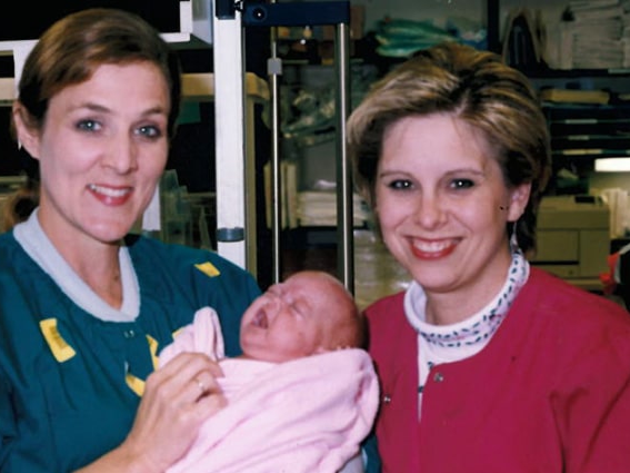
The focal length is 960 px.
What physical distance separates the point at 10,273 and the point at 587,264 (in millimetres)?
3964

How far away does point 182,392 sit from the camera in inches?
46.4

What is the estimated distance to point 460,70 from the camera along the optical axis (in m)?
1.42

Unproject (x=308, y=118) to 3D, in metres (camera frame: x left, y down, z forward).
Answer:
(0.03, -0.58, 4.71)

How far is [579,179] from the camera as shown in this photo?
5048 millimetres

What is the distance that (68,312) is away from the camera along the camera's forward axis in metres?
1.26

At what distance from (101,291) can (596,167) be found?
4.00 metres

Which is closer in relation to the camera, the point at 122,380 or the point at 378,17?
the point at 122,380

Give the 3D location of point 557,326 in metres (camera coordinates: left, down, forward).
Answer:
(-0.35, 0.13, 1.38)

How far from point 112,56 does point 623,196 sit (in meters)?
4.21

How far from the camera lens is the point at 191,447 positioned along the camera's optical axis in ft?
4.11

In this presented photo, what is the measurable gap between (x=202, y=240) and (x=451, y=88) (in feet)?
3.36

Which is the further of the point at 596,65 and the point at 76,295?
the point at 596,65

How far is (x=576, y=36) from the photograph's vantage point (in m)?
4.93

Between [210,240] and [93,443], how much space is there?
115 centimetres

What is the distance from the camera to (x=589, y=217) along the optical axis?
477cm

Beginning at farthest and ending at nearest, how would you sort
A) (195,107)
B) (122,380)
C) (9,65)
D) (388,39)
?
(388,39) > (9,65) > (195,107) > (122,380)

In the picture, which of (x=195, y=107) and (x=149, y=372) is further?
(x=195, y=107)

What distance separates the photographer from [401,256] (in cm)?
145

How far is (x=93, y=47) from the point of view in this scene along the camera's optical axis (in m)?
1.23

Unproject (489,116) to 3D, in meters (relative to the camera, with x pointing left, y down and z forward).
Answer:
(-0.25, -0.17, 1.38)

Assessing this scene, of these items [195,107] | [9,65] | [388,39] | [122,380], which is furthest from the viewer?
[388,39]

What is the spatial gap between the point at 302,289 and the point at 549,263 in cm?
363
